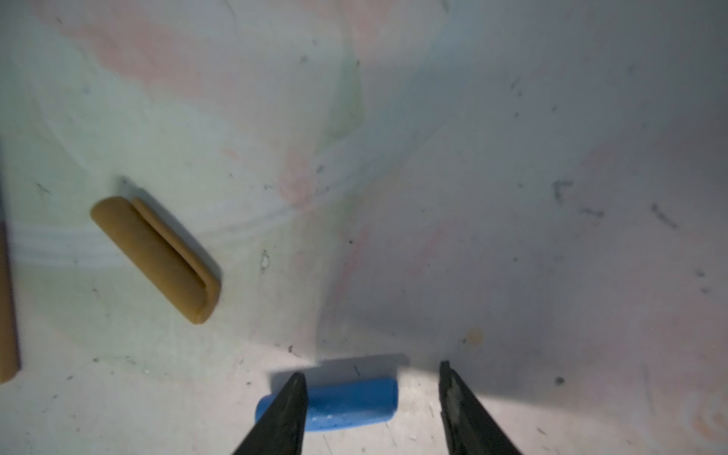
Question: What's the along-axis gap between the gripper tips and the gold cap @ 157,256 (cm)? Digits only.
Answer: 2.5

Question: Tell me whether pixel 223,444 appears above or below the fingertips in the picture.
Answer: below

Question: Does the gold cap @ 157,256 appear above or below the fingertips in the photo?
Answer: above

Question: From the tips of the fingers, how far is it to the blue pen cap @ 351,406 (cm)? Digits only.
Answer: 1.3

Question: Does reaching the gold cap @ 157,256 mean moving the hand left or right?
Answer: left

